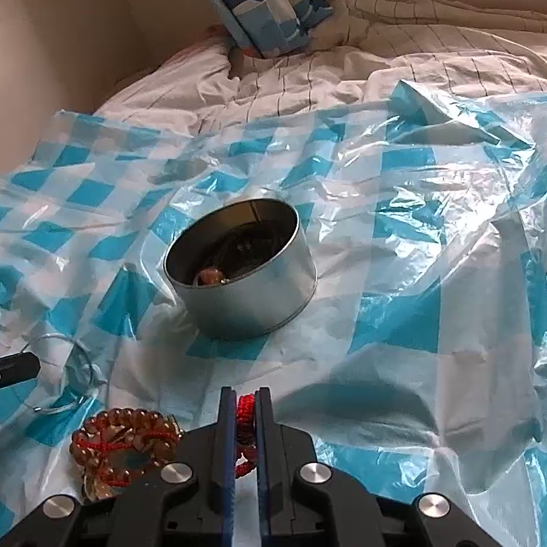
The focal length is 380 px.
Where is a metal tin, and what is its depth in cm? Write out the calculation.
Location: (255, 302)
Edge pixels: (182, 301), (305, 240)
Span in the image = √((305 − 182)² + (301 − 240)²) = 137 px
True span ≈ 8.7 cm
Depth = focal length × true span / span in the image = 380 × 8.7 / 137 = 24.1 cm
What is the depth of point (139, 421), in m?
0.207
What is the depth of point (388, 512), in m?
0.071
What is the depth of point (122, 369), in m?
0.263
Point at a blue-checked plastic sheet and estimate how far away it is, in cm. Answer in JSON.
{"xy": [514, 335], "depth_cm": 15.3}
